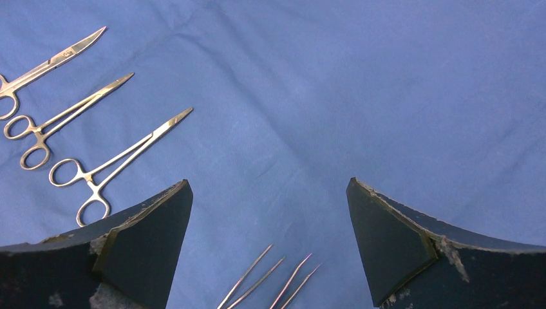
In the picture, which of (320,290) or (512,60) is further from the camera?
(512,60)

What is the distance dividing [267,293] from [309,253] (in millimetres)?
48

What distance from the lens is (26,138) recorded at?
0.258m

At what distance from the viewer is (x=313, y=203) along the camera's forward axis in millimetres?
248

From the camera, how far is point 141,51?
0.278 metres

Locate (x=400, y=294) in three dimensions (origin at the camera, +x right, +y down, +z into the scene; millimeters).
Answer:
(42, 45, 90)

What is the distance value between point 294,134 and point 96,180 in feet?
0.608

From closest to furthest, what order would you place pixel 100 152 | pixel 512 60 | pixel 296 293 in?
pixel 296 293
pixel 100 152
pixel 512 60

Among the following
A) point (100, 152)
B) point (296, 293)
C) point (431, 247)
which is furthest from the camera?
point (100, 152)

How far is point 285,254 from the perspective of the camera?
238 mm

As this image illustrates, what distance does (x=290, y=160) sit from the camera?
0.256 metres

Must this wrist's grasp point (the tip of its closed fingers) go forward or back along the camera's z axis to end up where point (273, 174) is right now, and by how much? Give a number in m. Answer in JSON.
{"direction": "forward", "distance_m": 0.104}

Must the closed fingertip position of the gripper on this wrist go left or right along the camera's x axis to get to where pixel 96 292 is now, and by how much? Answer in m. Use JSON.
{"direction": "left", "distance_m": 0.042}

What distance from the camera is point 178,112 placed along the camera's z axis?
26.5 centimetres

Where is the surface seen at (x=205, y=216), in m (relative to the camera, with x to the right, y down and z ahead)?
(-0.058, 0.054, 0.244)

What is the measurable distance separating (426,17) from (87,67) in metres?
0.351

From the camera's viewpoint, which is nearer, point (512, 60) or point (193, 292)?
point (193, 292)

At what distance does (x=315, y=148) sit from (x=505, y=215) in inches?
7.03

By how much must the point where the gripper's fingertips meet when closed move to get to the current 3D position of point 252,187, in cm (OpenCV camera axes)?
(-1.6, 1.2, 10.1)

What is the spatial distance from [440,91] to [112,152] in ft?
1.048

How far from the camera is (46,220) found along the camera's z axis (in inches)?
9.53

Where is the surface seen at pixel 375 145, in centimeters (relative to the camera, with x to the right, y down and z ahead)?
(9.7, -1.0, 26.0)

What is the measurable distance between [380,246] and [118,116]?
0.255 meters

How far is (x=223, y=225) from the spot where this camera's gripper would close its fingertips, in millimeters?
111

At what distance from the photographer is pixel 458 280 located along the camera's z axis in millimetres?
62

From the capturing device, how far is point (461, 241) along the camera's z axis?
0.070 metres

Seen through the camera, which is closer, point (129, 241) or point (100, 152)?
point (129, 241)
